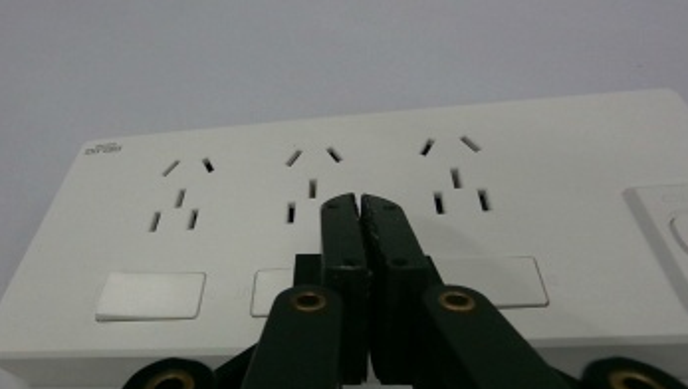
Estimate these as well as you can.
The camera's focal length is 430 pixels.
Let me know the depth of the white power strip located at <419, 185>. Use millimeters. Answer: About 132 millimeters from the camera.
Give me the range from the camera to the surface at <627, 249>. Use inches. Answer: About 4.4 inches from the camera.
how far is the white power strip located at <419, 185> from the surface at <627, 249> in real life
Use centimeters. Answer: It comes to 5.5 centimeters.
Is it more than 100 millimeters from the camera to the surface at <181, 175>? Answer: yep
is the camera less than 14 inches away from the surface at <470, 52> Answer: yep
